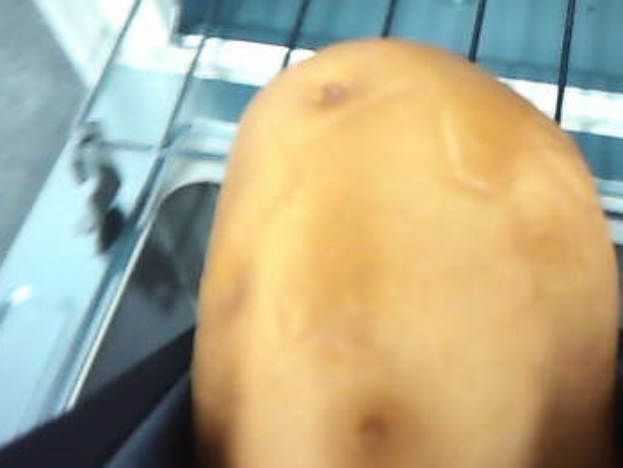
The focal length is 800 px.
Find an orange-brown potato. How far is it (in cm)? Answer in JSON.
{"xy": [412, 315], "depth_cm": 8.3}
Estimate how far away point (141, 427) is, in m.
0.09
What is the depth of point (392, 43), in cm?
10.5
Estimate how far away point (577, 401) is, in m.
0.09
